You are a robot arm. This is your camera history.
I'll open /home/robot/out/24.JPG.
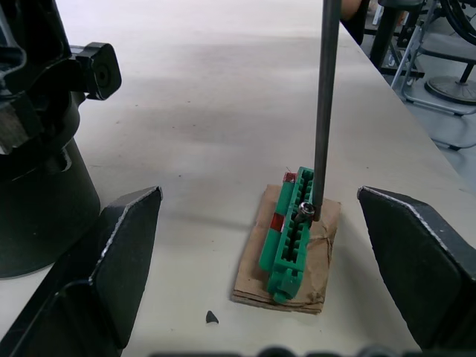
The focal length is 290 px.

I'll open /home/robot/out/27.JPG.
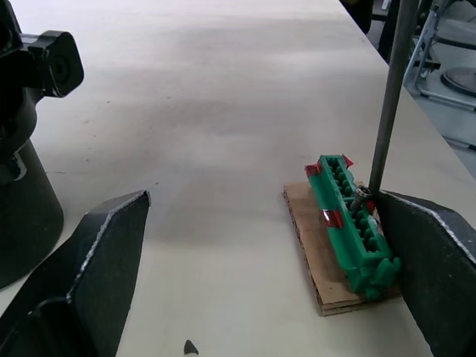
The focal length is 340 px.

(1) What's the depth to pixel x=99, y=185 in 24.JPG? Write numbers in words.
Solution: twelve centimetres
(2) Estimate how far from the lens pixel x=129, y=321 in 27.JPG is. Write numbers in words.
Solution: nine centimetres
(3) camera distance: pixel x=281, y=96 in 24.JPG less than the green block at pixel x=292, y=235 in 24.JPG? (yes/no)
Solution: no
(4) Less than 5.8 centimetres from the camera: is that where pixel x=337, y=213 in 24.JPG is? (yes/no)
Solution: no
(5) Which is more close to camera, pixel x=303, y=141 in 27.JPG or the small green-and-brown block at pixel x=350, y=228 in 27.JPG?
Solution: the small green-and-brown block at pixel x=350, y=228 in 27.JPG
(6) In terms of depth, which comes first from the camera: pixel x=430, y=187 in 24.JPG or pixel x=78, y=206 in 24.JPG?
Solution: pixel x=78, y=206 in 24.JPG
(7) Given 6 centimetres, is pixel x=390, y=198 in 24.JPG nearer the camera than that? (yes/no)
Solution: no
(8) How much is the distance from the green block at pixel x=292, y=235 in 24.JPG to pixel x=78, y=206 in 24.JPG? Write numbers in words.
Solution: seven centimetres
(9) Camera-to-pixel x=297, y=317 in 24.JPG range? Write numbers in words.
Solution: eight centimetres
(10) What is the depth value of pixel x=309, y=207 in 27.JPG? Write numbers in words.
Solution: twelve centimetres
